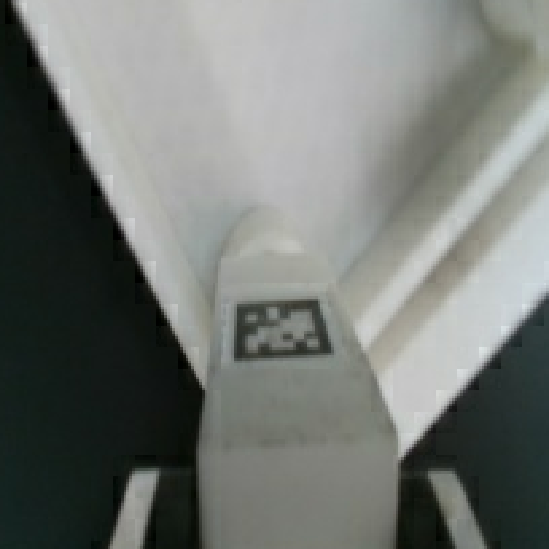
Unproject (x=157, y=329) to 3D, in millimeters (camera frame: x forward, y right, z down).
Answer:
(161, -45, 12)

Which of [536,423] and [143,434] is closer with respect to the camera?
[143,434]

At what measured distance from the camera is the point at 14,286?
0.500ft

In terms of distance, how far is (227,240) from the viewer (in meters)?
0.158

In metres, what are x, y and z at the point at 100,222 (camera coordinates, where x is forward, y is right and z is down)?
(0.153, -0.062, -0.011)

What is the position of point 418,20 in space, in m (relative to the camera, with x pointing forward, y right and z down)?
(0.155, 0.052, -0.052)

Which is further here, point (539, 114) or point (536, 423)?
point (536, 423)

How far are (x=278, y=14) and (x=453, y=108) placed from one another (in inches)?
2.71

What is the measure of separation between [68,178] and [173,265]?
42 millimetres

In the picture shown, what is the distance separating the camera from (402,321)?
5.65 inches

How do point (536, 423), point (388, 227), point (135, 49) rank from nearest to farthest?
point (135, 49), point (388, 227), point (536, 423)

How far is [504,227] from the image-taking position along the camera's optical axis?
0.143 meters

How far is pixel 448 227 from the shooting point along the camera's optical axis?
0.145m

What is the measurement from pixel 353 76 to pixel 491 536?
13.4 cm

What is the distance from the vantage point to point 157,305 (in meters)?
0.160

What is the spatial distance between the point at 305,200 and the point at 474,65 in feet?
0.225

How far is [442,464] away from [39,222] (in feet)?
0.557

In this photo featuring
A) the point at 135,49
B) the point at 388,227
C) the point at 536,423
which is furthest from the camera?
the point at 536,423

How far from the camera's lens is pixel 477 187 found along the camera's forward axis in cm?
14.5

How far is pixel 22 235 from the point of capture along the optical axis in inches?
5.91

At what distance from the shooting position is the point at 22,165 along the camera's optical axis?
14.6 centimetres

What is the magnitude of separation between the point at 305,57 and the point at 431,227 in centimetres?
5.6
